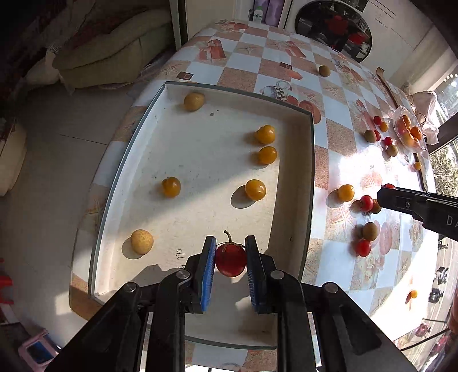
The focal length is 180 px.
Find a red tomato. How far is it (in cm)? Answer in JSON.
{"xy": [366, 200], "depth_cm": 19.4}
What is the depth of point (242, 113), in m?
0.230
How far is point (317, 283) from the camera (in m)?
0.180
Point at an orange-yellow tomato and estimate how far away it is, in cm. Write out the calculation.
Position in the image: (255, 189)
Endpoints: (247, 181), (263, 197)
Span in the image = sqrt((263 - 247)^2 + (197 - 181)^2) = 23 px
Physical span: about 2.3 cm
Distance from the camera = focal length * physical span / span in the image = 180 * 2.3 / 23 = 18.0 cm
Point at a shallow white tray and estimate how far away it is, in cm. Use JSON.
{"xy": [209, 147], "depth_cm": 21.1}
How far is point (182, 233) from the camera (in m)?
0.182
